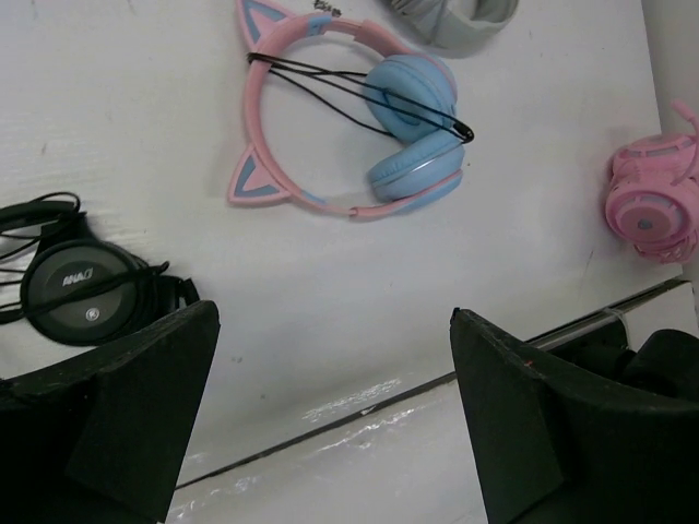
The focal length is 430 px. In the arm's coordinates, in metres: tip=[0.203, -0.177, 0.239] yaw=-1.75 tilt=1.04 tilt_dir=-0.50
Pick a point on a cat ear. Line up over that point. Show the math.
Cat ear: at (260, 16)
Where the gripper would land: (211, 304)
Error right in the image ≈ 0.025 m
Error up in the image ≈ 0.238 m
Image right, in the arm's axes = (cos(yaw), sin(yaw)) = (cos(-1.75), sin(-1.75)) = (-0.178, -0.984)
Image up, in the arm's axes = (-sin(yaw), cos(yaw)) = (0.984, -0.178)
Move = error right * image right + error up * image up = 0.025 * (-0.178, -0.984) + 0.238 * (0.984, -0.178) = (0.230, -0.067) m
Goal = tip + move = (0.203, -0.177) + (0.230, -0.067) = (0.433, -0.244) m
Distance to move = sqrt(0.230^2 + (-0.067)^2) = 0.240 m
Lined up before moving (within 0.02 m)? 0.240 >= 0.02, so no
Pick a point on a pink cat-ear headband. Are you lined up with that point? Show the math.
Pink cat-ear headband: at (411, 81)
Where the gripper would land: (211, 304)
Error right in the image ≈ 0.145 m
Error up in the image ≈ 0.191 m
Image right, in the arm's axes = (cos(yaw), sin(yaw)) = (cos(-1.75), sin(-1.75)) = (-0.178, -0.984)
Image up, in the arm's axes = (-sin(yaw), cos(yaw)) = (0.984, -0.178)
Move = error right * image right + error up * image up = 0.145 * (-0.178, -0.984) + 0.191 * (0.984, -0.178) = (0.162, -0.177) m
Goal = tip + move = (0.203, -0.177) + (0.162, -0.177) = (0.365, -0.354) m
Distance to move = sqrt(0.162^2 + (-0.177)^2) = 0.240 m
Lined up (within 0.02 m)? 0.240 >= 0.02, so no
